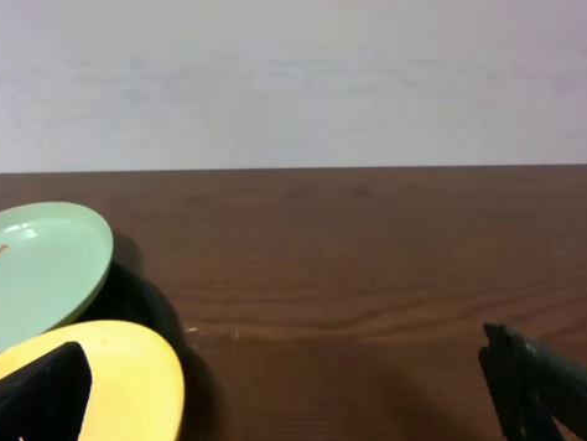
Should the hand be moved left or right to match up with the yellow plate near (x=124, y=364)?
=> left
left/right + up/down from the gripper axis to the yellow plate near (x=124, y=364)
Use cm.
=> 10.1 centimetres to the left, 12.6 centimetres down
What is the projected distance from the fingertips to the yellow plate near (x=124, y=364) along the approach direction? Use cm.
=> 12.9 centimetres
